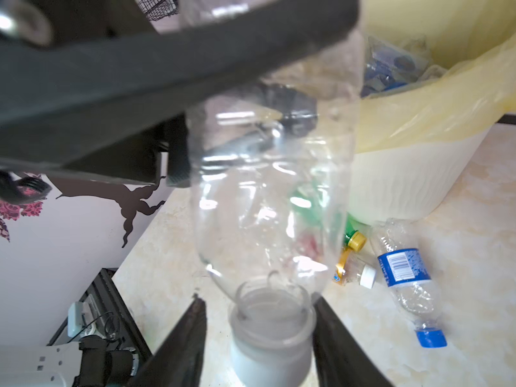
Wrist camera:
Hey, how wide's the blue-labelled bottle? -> 53 mm
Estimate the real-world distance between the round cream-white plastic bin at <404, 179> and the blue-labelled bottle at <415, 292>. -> 154 mm
